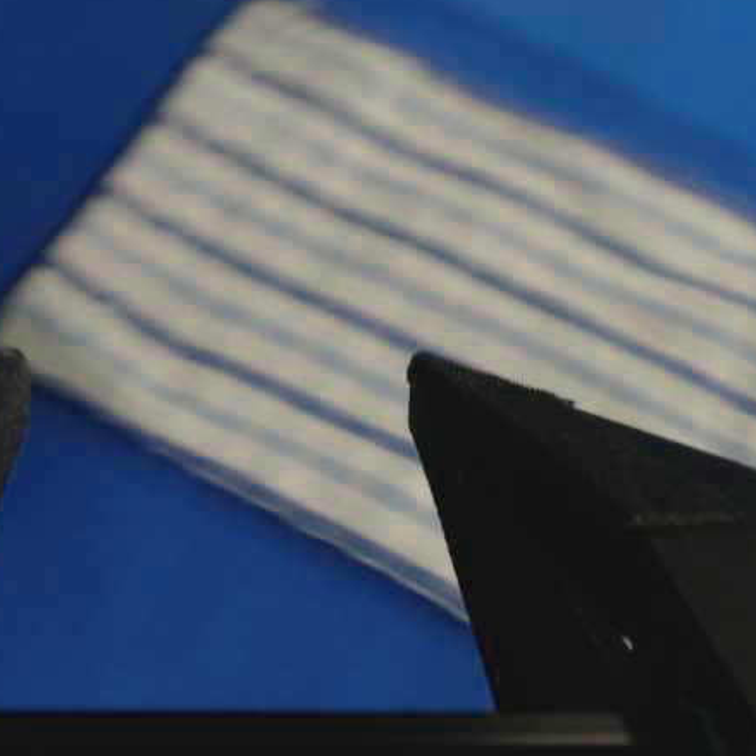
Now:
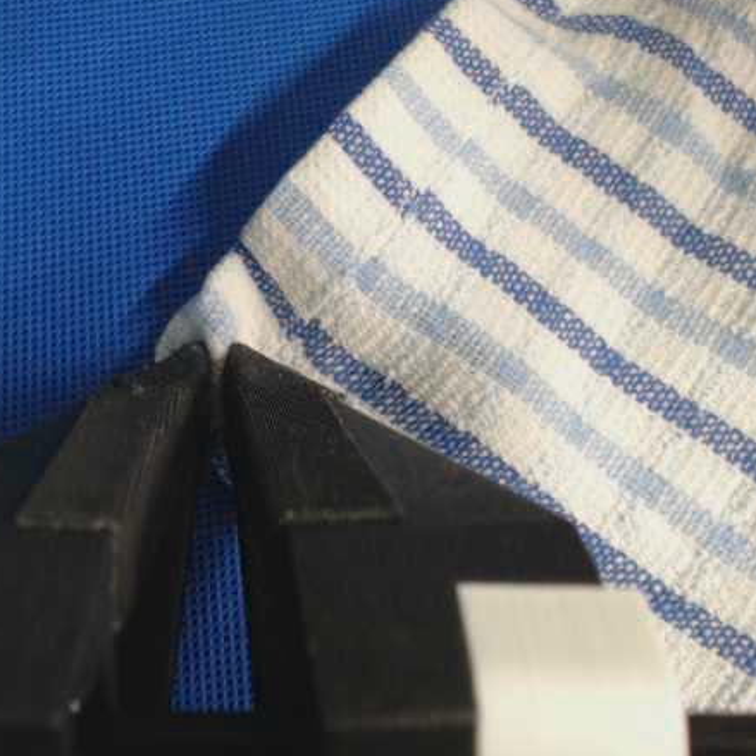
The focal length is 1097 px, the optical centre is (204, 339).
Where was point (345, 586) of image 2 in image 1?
on the gripper
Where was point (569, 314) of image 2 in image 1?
[224, 253]
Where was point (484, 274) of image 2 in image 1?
[173, 234]
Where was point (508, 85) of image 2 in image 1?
[184, 128]
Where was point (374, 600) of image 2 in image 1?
on the gripper
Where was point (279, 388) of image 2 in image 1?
on the gripper
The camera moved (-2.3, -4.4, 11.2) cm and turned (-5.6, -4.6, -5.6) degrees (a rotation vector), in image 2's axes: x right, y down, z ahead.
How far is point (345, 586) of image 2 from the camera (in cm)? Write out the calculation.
Match in image 1: it moves with the camera, so can't triangulate
Estimated depth ≈ 8.0 cm
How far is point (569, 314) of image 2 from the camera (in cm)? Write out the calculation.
Match in image 1: (224, 253)
Lens distortion: small
Without the rotation = (224, 253) rotated by (5.6, 4.6, 5.6) degrees = (327, 150)
Shift in x = 327 - 569 = -242 px
Pixels from centre = 327 - 204 = 123 px
Depth = (focal length * move right - pixels from centre * move ahead) / shift = (1097 * (-2.3) - 123 * 11.2) / (-242) = (-2523.1 - 1377.6) / (-242) = -3900.7 / (-242) = 16.1 cm
